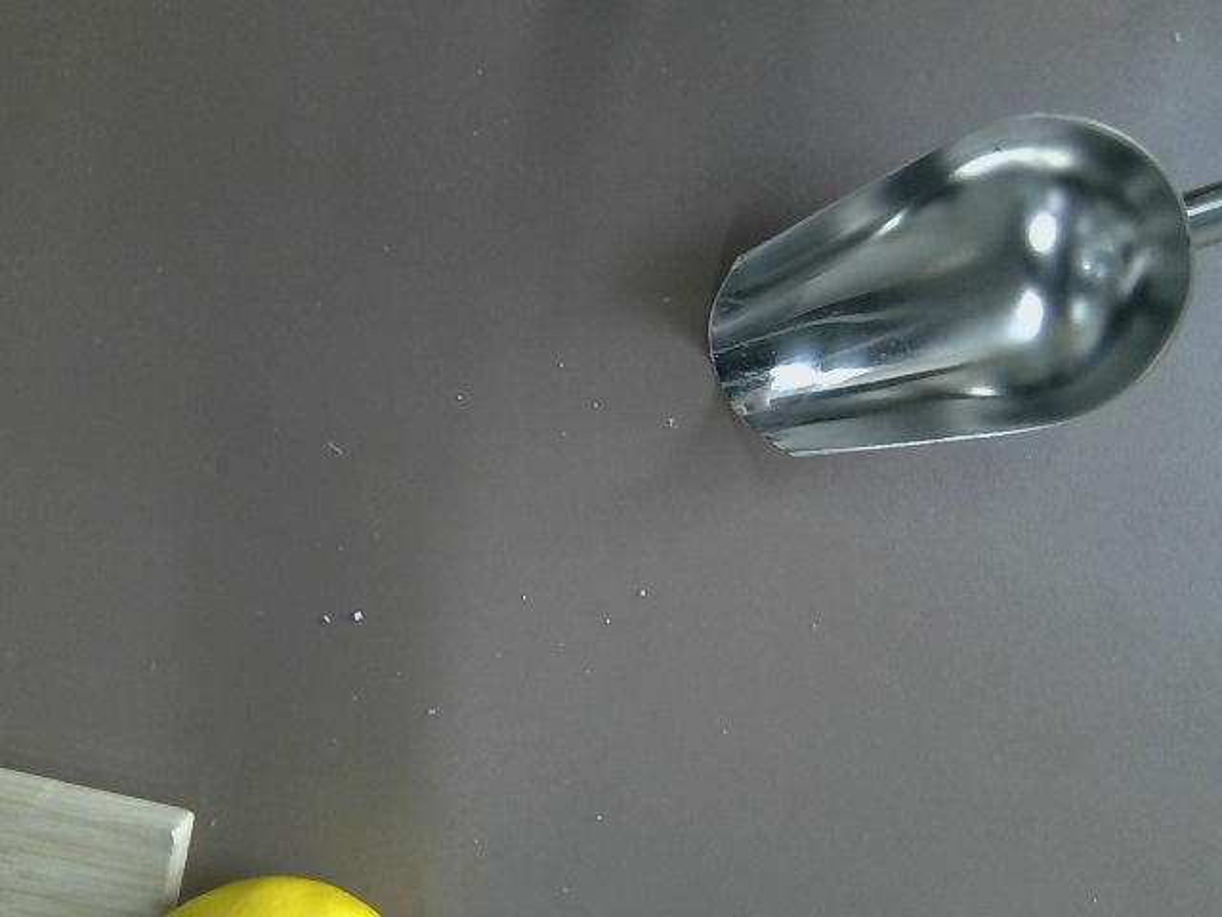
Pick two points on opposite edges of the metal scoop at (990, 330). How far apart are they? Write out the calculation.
True size: about 9.6 cm
Opposite edges: (915, 160), (1034, 429)
Apparent size = sqrt((1034 - 915)^2 + (429 - 160)^2) = 294 px
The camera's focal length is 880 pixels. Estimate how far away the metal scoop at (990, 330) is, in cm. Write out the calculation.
Distance from the camera = focal length * true size / apparent size = 880 * 9.6 / 294 = 28.7 cm
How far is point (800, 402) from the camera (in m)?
0.30
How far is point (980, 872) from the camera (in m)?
0.34
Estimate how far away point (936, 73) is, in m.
0.31
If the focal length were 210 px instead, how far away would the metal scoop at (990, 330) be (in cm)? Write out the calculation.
Distance from the camera = focal length * true size / apparent size = 210 * 9.6 / 294 = 6.9 cm
